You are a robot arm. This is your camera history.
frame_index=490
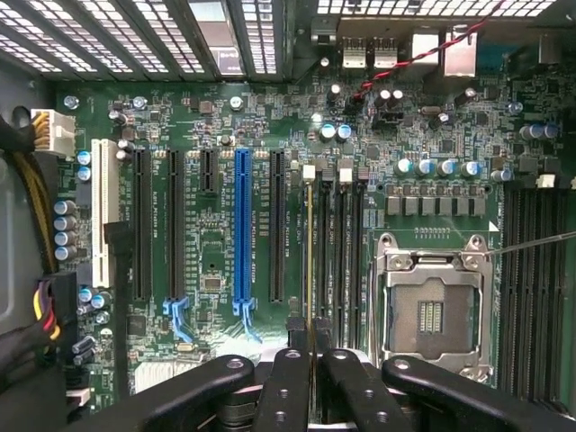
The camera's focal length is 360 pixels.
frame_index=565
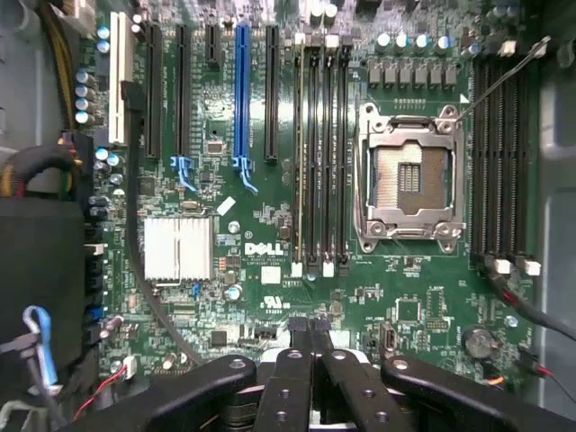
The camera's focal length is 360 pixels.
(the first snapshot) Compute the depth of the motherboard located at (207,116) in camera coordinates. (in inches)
8.5 inches
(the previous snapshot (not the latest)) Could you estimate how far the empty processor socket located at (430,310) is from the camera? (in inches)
8.6 inches
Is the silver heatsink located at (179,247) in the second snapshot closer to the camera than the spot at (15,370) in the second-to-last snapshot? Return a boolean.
false
